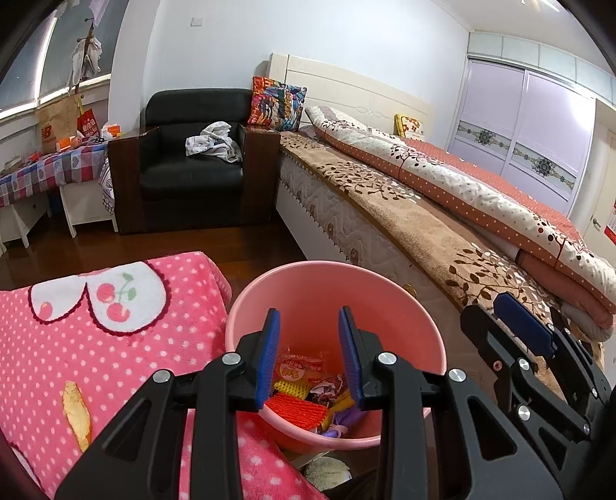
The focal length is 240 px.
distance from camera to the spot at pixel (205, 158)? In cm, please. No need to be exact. The spot at pixel (205, 158) sits about 113 centimetres away.
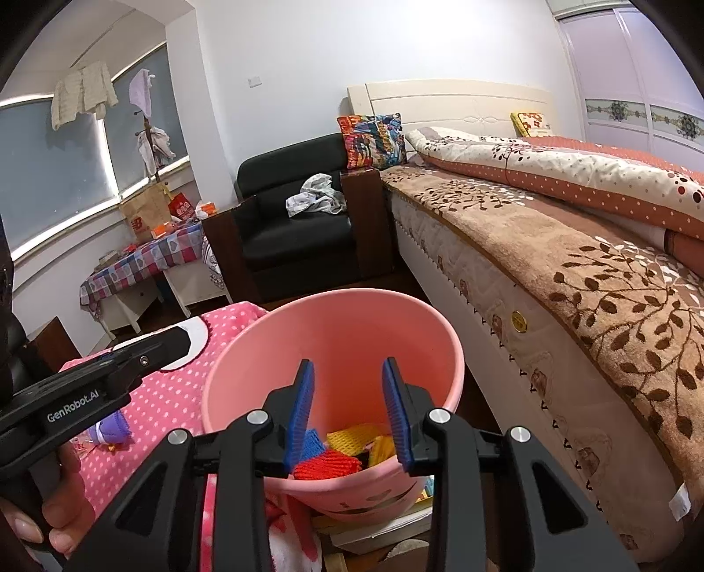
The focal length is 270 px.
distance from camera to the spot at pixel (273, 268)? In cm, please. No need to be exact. The spot at pixel (273, 268) sits about 131 centimetres away.
